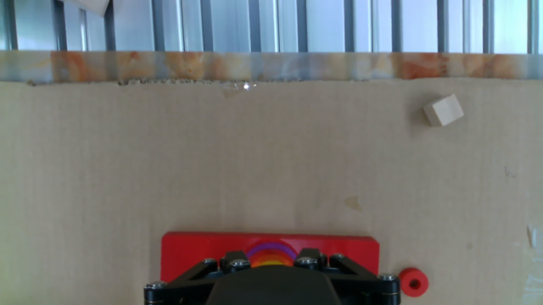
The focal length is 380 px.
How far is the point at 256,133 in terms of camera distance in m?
0.322

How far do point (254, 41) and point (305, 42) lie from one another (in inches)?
1.69

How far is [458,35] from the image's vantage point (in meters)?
0.329

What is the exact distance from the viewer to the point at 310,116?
32.3cm

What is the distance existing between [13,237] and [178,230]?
13.8 centimetres

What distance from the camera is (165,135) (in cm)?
32.0

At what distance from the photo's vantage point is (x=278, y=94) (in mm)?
321

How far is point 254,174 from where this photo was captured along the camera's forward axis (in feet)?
1.065

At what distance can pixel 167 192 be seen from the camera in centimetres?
32.3

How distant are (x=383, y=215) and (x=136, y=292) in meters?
0.222

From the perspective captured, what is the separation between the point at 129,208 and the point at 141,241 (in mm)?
29

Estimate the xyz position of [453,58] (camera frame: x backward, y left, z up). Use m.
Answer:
(-0.330, -0.153, 0.085)

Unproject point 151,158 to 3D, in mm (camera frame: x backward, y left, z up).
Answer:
(-320, 103, 0)

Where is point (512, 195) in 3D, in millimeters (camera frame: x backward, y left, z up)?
(-334, -207, -32)

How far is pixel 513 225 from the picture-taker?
0.336m

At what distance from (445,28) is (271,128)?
0.172 m

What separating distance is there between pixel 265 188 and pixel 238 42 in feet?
0.411

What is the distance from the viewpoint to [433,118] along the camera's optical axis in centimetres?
31.6
